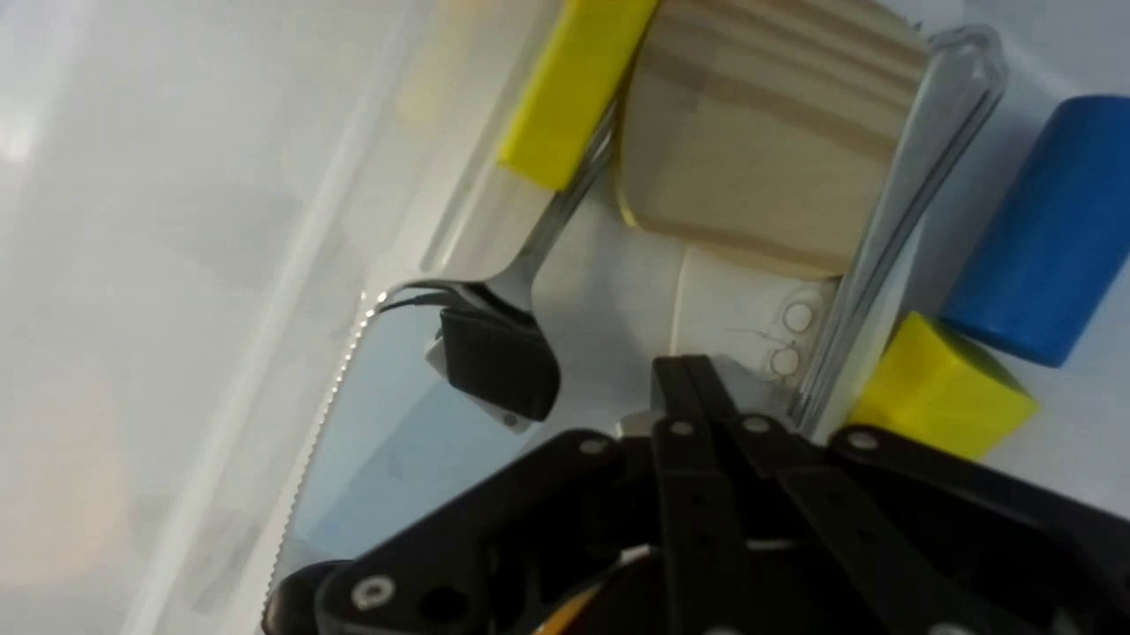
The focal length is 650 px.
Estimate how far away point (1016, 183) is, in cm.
17.8
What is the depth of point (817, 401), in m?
0.18
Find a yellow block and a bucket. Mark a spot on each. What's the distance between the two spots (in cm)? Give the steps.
Yellow block: at (579, 93), depth ~ 13.5 cm
Bucket: at (917, 175), depth ~ 16.6 cm
Difference across the image ~ 8.8 cm
Depth difference = 16.6 - 13.5 = 3.1 cm
Distance = sqrt(difference across the image**2 + depth difference**2) = sqrt(8.8**2 + 3.1**2) = 9.3 cm
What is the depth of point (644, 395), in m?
0.18
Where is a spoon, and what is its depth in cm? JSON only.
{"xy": [538, 243], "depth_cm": 16.6}
